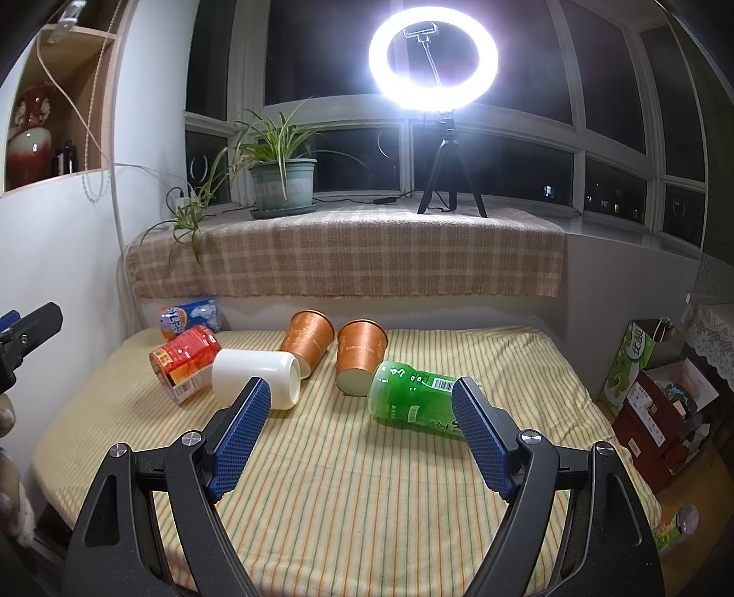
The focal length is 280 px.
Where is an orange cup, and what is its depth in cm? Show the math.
Location: (363, 340)
Edge pixels: (360, 396), (363, 319)
Size in the image = sqrt((363 - 360)**2 + (396 - 319)**2) = 77 px
Actual size ~ 10.1 cm
Depth = focal length * actual size / size in the image = 280 * 10.1 / 77 = 36.7 cm
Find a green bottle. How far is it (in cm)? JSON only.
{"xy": [403, 394], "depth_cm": 27.3}
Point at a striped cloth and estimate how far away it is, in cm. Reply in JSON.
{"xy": [342, 502], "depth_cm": 21.0}
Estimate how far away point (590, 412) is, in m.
0.26
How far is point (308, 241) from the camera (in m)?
0.45
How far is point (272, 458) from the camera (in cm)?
25.5
